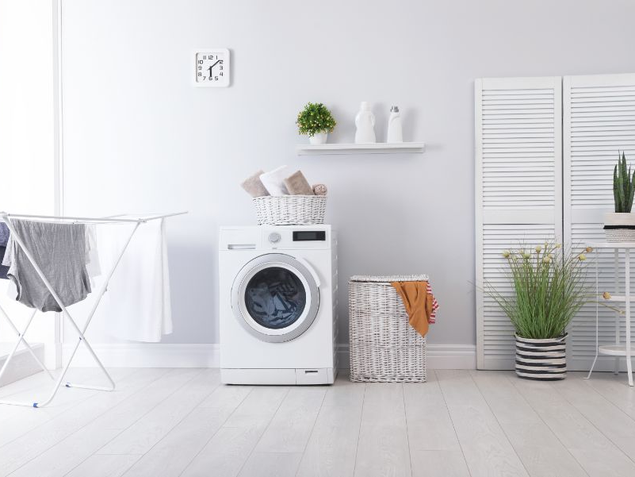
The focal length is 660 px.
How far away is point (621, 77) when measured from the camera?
143 inches

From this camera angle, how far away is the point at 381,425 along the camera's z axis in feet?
8.64

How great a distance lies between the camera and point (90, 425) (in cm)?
264

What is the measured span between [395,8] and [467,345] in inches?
76.9

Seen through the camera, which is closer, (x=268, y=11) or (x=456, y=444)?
(x=456, y=444)

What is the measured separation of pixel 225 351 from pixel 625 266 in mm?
2185

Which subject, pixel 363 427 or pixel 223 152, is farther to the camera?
pixel 223 152

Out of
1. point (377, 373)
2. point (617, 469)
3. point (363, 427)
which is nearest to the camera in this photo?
point (617, 469)

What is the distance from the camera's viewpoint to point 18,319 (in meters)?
3.75

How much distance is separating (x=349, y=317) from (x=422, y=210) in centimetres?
75

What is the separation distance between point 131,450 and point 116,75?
2.38 meters

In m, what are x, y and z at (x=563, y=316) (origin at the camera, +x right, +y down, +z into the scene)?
(1.29, 0.41, 3.48)

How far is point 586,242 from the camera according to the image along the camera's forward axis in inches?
145

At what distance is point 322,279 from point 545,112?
1.58m

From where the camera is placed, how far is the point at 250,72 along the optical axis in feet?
12.6

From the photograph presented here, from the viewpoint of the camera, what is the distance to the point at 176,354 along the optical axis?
3.85 m

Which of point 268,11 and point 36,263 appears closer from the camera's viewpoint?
point 36,263

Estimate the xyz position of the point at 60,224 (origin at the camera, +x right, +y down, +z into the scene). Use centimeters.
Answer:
(-112, -6, 288)

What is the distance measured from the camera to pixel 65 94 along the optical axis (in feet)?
12.8

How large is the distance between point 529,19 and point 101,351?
3.11 metres

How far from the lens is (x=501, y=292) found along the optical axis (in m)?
3.72

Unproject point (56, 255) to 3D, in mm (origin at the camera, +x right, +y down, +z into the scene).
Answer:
(-1127, 75, 2850)

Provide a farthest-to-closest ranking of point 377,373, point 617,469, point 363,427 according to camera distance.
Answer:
point 377,373, point 363,427, point 617,469
